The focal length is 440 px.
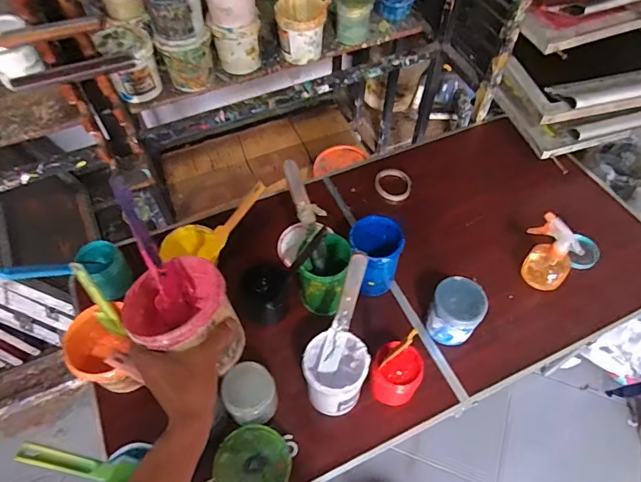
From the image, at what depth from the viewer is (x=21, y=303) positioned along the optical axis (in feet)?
3.897

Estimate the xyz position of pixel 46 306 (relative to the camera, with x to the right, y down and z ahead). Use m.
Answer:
(-0.743, 0.177, 1.204)

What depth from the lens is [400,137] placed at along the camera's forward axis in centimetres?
197.8

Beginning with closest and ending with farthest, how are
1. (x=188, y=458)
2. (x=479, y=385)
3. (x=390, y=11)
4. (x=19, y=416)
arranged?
(x=188, y=458) < (x=479, y=385) < (x=390, y=11) < (x=19, y=416)

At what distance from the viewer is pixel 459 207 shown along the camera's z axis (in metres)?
1.045

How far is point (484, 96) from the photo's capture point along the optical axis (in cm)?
113.4

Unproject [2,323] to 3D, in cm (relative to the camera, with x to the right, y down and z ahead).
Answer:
(-86.4, 22.3, 120.9)

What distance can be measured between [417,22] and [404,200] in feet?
1.897

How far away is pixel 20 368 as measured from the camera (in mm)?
1375

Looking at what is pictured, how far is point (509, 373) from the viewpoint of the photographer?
2.697 ft

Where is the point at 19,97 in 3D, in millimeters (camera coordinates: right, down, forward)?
(-731, -348, 1079)

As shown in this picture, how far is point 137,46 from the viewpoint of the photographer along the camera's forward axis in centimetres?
99.5

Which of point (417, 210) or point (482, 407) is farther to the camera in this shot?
point (482, 407)

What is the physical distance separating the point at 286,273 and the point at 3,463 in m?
1.135

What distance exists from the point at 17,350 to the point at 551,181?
1.563 m

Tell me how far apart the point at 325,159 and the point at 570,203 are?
84.2cm

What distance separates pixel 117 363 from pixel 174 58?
698mm

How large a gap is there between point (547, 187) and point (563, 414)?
36.39 inches

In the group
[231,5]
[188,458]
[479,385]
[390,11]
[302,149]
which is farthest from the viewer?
[302,149]

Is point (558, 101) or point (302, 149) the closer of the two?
point (558, 101)

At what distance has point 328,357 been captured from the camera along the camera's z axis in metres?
0.724

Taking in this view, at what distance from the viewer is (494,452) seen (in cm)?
135.7

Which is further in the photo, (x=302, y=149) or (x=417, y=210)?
(x=302, y=149)
